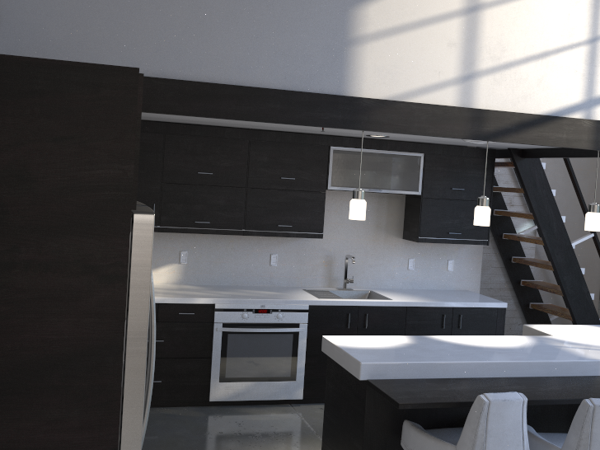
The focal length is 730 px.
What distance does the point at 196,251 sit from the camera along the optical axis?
21.2ft

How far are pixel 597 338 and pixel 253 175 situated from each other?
2943mm

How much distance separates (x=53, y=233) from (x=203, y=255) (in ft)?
14.6

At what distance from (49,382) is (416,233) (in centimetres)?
501

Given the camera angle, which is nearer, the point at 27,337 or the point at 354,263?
the point at 27,337

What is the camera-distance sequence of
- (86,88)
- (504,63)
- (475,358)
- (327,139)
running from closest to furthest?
(86,88)
(475,358)
(504,63)
(327,139)

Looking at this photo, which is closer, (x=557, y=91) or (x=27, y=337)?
(x=27, y=337)

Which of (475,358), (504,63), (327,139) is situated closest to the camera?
(475,358)

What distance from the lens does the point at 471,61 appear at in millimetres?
4517

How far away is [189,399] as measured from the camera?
19.3 feet

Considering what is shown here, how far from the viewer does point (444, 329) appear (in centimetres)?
649

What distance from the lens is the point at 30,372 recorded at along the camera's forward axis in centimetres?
206

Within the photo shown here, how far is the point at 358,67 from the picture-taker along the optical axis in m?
4.31

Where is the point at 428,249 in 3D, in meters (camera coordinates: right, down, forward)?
(1.24, 0.23, 7.12)

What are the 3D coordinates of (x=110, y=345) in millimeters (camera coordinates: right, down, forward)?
(-549, 350, 2121)

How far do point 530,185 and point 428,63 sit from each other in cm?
275

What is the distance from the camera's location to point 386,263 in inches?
276

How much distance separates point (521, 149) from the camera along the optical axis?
669cm

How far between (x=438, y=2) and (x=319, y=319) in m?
2.83

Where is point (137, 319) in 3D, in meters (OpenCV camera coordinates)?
(-0.48, 0.28, 2.15)

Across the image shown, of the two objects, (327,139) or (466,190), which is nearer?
(327,139)

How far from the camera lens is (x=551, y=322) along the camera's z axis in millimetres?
8155

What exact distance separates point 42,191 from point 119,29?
83.0 inches
